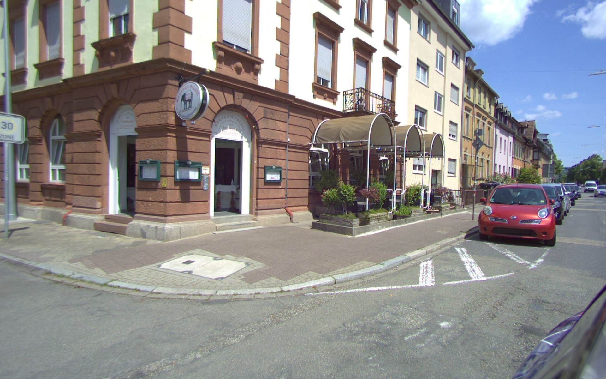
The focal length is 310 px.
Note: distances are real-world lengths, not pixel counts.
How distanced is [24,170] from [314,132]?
36.6ft

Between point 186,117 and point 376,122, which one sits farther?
point 376,122

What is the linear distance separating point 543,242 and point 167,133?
9.82 meters

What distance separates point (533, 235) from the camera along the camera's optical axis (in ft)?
24.9

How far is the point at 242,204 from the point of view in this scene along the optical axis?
32.0 ft

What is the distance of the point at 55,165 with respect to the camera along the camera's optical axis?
10.8 meters

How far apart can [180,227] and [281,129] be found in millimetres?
4468

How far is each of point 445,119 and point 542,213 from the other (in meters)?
16.3

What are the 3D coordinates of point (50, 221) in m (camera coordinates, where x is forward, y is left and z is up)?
(10.17, 8.05, -1.10)

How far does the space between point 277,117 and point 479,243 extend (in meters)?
6.74

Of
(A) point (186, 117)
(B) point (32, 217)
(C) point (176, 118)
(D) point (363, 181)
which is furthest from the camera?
(D) point (363, 181)

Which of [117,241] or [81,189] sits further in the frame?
[81,189]

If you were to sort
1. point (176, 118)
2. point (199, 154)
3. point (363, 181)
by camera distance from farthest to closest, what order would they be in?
point (363, 181) > point (199, 154) > point (176, 118)

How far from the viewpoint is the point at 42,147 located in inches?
423

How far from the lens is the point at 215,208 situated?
10626 mm

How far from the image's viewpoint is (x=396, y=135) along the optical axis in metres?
11.1

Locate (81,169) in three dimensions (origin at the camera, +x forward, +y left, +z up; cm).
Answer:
(919, 638, 46)

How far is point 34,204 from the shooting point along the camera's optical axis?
1079 centimetres

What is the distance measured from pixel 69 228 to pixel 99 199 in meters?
1.13

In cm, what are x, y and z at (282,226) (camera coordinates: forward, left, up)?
(955, 50, -119)

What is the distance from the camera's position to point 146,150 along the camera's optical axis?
7.94m

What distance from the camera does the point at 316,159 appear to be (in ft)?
41.8

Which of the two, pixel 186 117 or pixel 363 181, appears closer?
pixel 186 117
